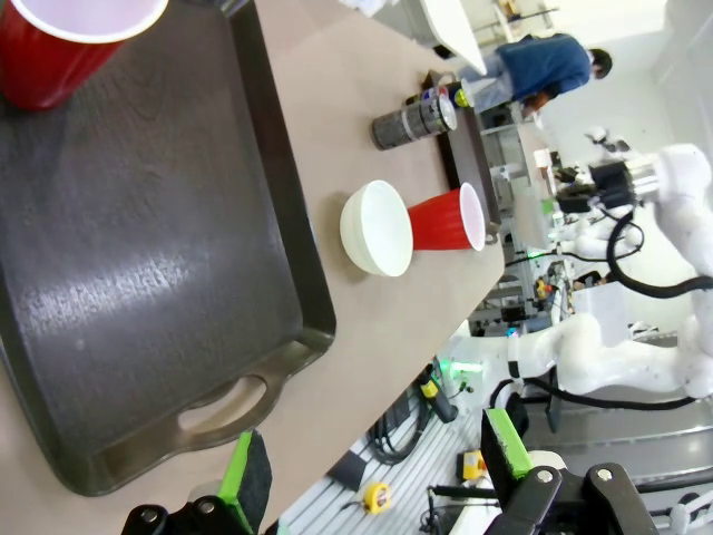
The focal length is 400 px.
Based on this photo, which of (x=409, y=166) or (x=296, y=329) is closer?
(x=296, y=329)

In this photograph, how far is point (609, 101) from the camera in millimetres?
3257

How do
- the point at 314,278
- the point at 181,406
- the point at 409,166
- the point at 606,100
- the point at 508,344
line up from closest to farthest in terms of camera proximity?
1. the point at 181,406
2. the point at 314,278
3. the point at 409,166
4. the point at 508,344
5. the point at 606,100

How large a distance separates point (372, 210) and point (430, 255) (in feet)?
0.768

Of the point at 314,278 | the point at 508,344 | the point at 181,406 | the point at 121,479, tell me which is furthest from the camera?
the point at 508,344

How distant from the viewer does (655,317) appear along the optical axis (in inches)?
129.57

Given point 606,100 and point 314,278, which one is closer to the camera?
point 314,278

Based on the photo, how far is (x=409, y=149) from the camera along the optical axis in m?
0.636

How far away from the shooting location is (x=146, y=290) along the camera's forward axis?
0.267 metres

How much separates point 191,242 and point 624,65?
14.550 feet

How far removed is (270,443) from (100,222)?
9.35 inches

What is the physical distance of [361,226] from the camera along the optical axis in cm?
42.2

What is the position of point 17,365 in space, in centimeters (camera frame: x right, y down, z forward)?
(-19.3, 5.2, 17.5)

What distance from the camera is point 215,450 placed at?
29.6 centimetres

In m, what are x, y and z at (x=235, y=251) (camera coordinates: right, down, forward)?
(-0.097, -0.022, 0.341)

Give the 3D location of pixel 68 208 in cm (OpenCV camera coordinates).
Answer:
(-18.3, -4.4, 21.9)

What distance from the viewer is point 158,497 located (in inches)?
9.54

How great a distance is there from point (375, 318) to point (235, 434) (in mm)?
266

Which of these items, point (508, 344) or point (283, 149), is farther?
point (508, 344)

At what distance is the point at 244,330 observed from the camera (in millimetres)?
343

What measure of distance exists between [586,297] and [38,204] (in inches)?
122.62

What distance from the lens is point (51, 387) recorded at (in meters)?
0.196

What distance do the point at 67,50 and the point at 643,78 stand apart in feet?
15.443
